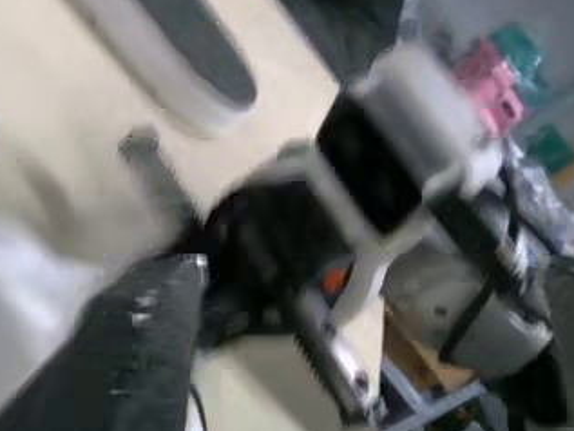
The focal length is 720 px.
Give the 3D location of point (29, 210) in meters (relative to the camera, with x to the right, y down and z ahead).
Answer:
(-0.092, -0.001, 0.257)

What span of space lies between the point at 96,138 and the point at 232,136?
0.134m

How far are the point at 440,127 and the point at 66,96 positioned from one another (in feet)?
0.588

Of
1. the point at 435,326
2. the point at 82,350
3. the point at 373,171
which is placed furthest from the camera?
the point at 435,326

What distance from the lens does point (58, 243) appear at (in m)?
0.259

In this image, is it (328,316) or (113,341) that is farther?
(328,316)

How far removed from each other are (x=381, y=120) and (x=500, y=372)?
16.5 centimetres

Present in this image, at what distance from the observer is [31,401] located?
6.7 cm

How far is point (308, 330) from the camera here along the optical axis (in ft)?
0.747

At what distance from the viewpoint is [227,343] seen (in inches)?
9.44

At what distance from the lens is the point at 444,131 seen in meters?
0.209

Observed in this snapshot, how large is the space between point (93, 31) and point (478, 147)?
223 mm

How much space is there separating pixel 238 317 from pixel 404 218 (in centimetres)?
6.2

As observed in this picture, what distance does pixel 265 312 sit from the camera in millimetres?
234

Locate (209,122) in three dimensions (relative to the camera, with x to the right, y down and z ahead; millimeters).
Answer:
(-42, -50, 389)

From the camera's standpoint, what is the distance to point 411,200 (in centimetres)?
21.5

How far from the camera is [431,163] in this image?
20.8 cm

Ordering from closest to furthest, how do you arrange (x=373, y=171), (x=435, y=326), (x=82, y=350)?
1. (x=82, y=350)
2. (x=373, y=171)
3. (x=435, y=326)

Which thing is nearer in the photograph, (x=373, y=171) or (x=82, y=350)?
(x=82, y=350)

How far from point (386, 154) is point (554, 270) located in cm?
11.6

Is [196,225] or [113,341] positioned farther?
[196,225]

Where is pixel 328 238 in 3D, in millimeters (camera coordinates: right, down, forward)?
(14, 8, 235)

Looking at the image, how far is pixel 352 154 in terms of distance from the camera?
225 mm
